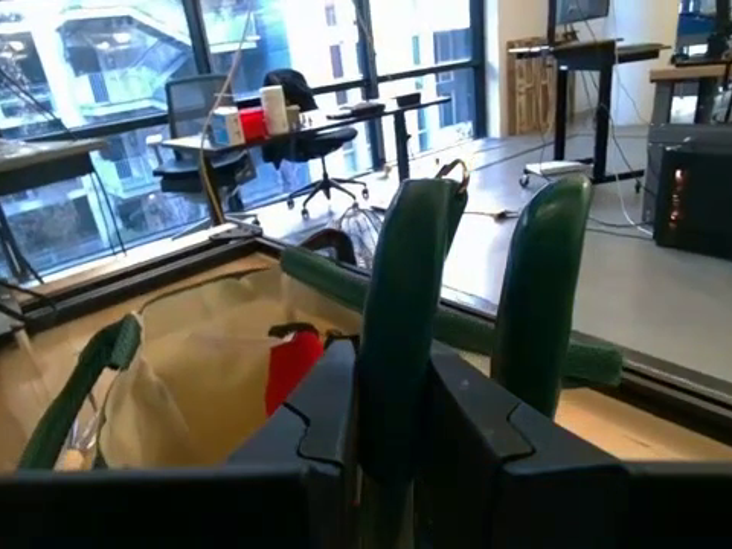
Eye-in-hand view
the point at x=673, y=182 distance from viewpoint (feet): 8.1
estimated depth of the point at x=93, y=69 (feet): 9.9
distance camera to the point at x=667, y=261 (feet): 7.9
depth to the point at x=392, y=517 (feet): 0.3
